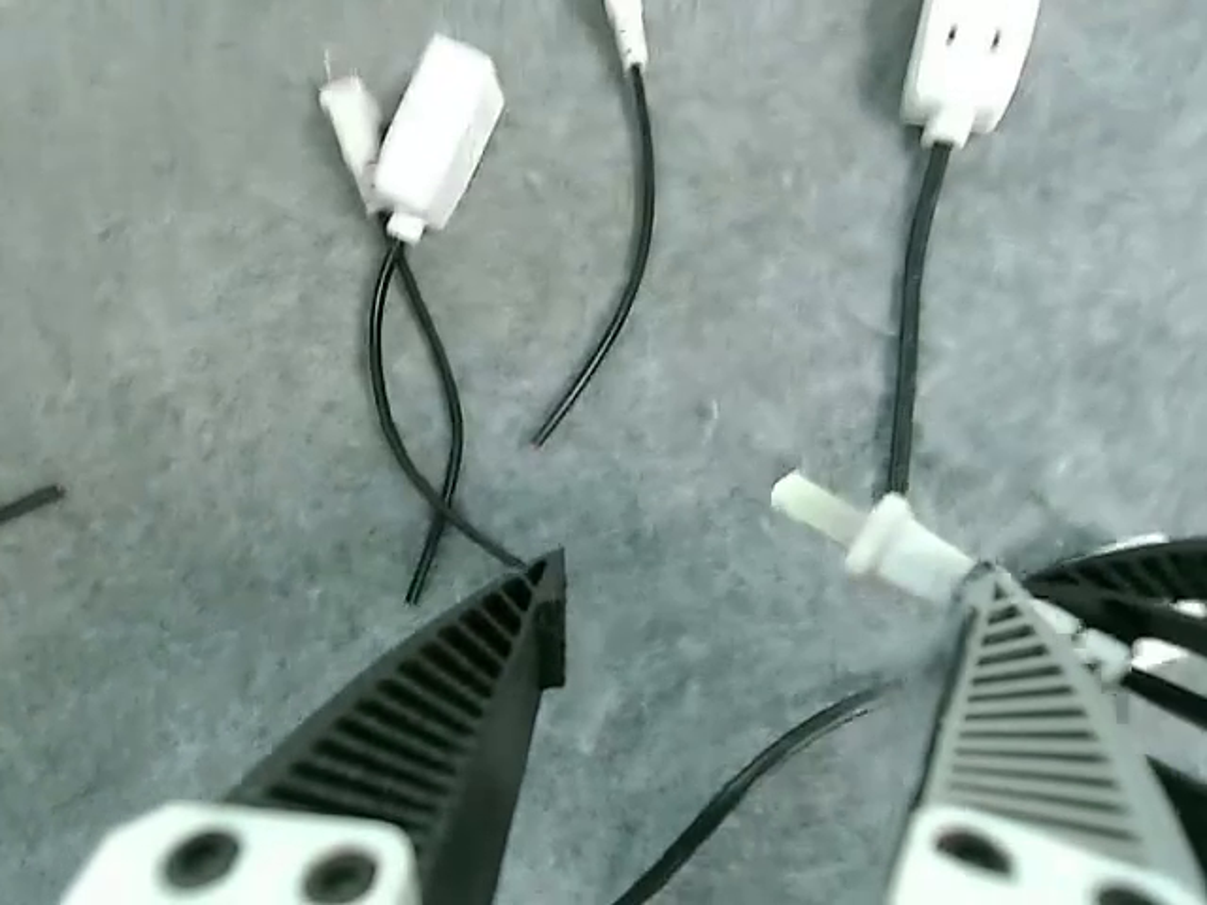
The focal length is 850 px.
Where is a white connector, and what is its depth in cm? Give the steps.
Pixel: (974, 42)
Edge pixels: (913, 56), (1018, 81)
Size in the image = √((1018 − 913)² + (81 − 56)²) = 108 px
Physical size ≈ 2.9 cm
Depth = focal length × physical size ÷ size in the image = 850 × 2.9 ÷ 108 = 22.8 cm
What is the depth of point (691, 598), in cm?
24.0
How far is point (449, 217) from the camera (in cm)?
27.2
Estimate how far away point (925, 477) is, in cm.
23.6
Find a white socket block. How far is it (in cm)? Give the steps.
Pixel: (449, 108)
Edge pixels: (394, 233), (476, 51)
Size in the image = √((476 − 394)² + (233 − 51)²) = 200 px
Physical size ≈ 5.7 cm
Depth = focal length × physical size ÷ size in the image = 850 × 5.7 ÷ 200 = 24.2 cm
